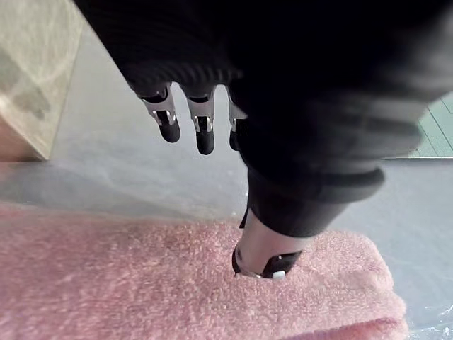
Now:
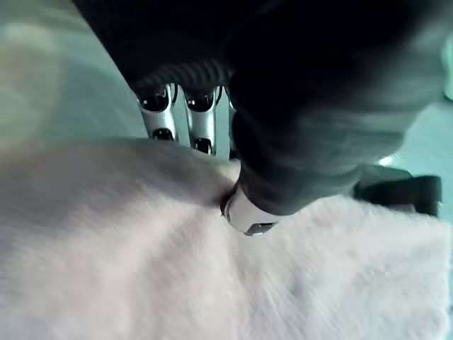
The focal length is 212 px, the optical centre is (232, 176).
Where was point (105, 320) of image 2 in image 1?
out of view
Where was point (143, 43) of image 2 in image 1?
on the gripper
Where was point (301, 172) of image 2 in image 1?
on the gripper
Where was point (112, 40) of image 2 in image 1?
on the gripper
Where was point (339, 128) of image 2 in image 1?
on the gripper
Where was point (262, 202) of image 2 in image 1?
on the gripper
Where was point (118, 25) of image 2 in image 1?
on the gripper
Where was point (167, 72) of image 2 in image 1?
on the gripper
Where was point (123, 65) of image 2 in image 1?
on the gripper
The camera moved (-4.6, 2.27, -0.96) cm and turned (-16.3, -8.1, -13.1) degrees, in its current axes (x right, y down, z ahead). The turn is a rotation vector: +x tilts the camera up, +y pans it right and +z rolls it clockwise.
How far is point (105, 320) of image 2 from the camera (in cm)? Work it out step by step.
Match in image 1: out of view, so can't triangulate
Depth ≈ 9.8 cm
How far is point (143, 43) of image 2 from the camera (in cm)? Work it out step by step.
Match in image 1: it moves with the camera, so can't triangulate
Depth ≈ 6.8 cm
